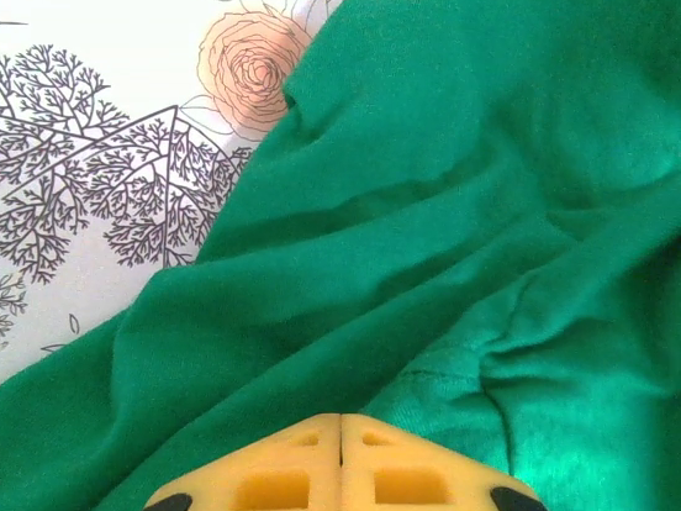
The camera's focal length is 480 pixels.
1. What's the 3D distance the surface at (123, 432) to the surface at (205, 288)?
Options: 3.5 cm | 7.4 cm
3.5 cm
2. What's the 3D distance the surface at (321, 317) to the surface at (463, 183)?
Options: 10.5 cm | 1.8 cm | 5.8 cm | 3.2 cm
5.8 cm
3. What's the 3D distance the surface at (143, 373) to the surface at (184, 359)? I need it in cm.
0.9 cm
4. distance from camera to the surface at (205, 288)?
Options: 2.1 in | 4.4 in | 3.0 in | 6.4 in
4.4 in
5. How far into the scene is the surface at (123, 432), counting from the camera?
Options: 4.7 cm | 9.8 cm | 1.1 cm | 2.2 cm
9.8 cm
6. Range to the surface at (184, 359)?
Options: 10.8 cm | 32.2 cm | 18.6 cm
10.8 cm
